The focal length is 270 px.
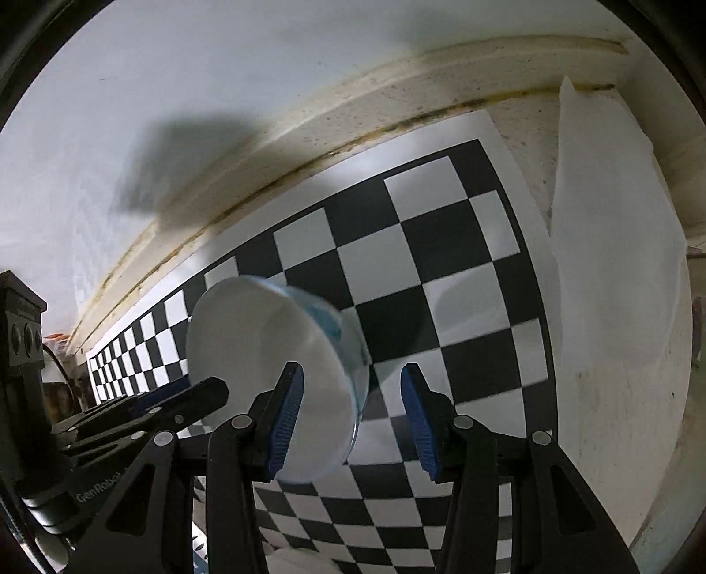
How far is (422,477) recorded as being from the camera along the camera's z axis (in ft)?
0.551

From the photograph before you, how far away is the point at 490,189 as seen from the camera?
13.6 centimetres

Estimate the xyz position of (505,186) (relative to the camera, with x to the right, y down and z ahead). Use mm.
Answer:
(91, -68, 133)

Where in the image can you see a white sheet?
(618,264)

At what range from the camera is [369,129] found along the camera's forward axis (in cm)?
15.4

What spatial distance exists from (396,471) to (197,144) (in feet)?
0.892

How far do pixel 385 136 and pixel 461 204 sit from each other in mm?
68

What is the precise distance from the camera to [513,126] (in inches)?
4.91

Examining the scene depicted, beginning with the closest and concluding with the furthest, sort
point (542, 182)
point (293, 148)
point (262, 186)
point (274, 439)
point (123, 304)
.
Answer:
point (274, 439) < point (542, 182) < point (293, 148) < point (262, 186) < point (123, 304)

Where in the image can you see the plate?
(256, 335)

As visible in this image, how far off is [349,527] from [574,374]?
0.788 ft

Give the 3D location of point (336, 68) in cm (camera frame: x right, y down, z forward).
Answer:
(-0.9, -12.8, 11.0)

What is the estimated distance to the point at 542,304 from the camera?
131 millimetres

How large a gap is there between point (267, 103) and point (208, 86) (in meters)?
0.040

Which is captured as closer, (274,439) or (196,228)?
(274,439)

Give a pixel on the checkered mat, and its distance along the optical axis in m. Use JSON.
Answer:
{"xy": [463, 264], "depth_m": 0.147}

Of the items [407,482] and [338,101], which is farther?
[407,482]

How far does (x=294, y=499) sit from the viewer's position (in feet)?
0.717

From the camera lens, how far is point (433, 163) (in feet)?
0.480

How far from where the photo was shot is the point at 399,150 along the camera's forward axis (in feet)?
0.501
